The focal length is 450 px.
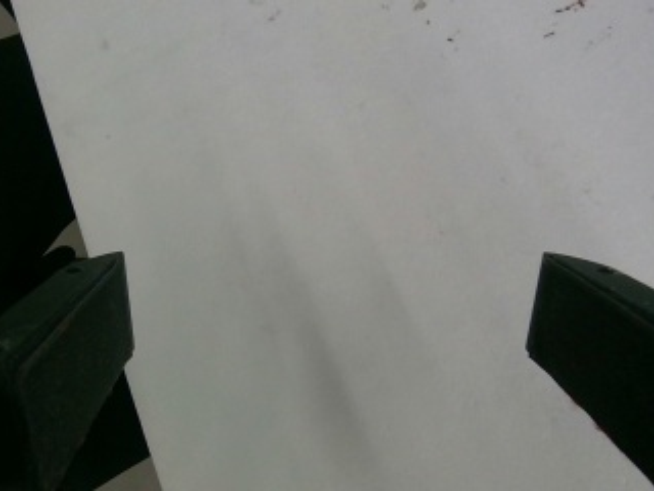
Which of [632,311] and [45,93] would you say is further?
[45,93]

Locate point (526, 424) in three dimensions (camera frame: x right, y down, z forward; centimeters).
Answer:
(7.2, 6.5, 16.8)

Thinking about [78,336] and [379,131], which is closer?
[78,336]

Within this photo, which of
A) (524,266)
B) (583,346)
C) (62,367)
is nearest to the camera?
(62,367)

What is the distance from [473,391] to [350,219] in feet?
0.266

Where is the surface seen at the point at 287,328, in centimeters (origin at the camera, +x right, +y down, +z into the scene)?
(-1.7, 3.4, 18.0)

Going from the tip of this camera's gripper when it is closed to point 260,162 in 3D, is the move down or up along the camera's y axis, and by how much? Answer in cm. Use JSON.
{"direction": "up", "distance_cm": 4.3}

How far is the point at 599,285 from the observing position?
0.082 meters

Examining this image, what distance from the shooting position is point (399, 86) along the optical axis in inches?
7.88

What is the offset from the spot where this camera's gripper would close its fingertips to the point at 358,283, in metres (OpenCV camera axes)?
(0.014, 0.009, 0.070)

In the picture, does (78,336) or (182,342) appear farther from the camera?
(182,342)

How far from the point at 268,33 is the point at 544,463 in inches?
8.38

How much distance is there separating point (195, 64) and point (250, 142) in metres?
0.051

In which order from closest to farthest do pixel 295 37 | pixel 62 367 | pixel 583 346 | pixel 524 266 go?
pixel 62 367 → pixel 583 346 → pixel 524 266 → pixel 295 37

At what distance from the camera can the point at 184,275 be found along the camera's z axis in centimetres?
18.7

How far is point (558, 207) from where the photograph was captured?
0.185 meters

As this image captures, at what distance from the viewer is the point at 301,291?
183mm

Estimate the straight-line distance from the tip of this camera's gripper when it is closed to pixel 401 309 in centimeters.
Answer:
7.6

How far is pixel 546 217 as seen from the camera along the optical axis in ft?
0.604

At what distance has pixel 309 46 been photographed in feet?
0.681

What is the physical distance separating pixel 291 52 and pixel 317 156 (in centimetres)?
5.5

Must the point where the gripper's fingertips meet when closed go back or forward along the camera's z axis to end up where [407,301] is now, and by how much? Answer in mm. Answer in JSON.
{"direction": "forward", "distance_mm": 67}

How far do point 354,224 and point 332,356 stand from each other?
55 mm

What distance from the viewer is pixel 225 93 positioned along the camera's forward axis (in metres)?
0.205

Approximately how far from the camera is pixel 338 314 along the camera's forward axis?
0.181m

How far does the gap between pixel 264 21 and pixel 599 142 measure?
0.157 metres

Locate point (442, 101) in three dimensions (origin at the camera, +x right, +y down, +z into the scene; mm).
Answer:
(50, -63, 198)
